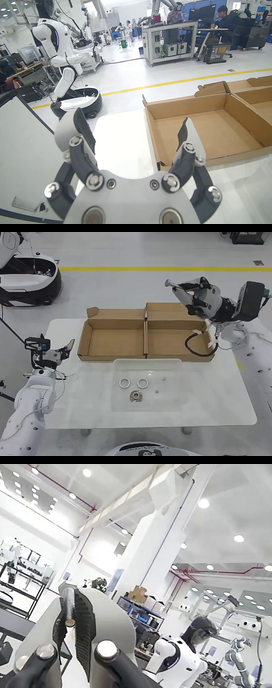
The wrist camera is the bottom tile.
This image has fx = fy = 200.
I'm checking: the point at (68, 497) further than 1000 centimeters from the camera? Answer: no
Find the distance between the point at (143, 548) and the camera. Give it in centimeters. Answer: 505 centimeters
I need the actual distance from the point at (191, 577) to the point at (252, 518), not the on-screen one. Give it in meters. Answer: 2.87 meters
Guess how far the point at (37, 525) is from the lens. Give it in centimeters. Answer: 667 centimeters
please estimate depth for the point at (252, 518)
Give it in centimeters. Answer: 598 centimeters
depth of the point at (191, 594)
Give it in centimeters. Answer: 792 centimeters
